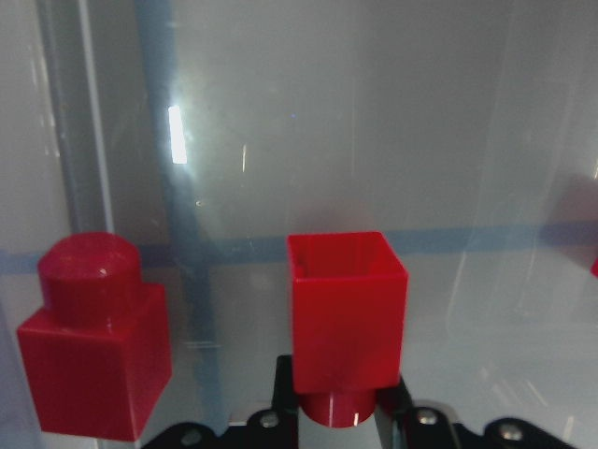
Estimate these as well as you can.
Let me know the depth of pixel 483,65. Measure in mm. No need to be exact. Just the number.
134
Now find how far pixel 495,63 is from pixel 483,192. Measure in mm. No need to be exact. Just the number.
42
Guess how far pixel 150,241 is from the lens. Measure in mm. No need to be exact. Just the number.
148
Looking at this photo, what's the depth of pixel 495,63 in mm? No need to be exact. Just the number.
134
